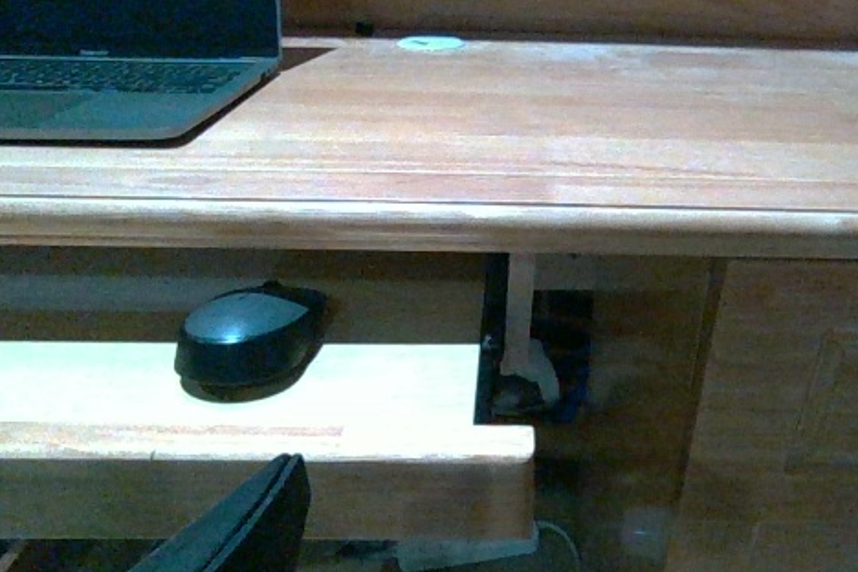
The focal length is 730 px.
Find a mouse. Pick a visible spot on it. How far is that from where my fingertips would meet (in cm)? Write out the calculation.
Where the fingertips would meet: pixel (584, 477), depth ≈ 10.0 cm
Mouse: pixel (252, 340), depth ≈ 33.5 cm
Ahead = object depth − fingertip depth = 33.5 − 10.0 = 23.5 cm
Right of the fingertips ≈ -13.4 cm
Down from the fingertips ≈ -1.0 cm
Distance = √(ahead² + right² + down²) = √(23.5² + (-13.4)² + (-1.0)²) = 27.1 cm
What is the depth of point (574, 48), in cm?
68.2
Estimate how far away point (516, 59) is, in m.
0.638
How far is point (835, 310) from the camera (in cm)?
37.8
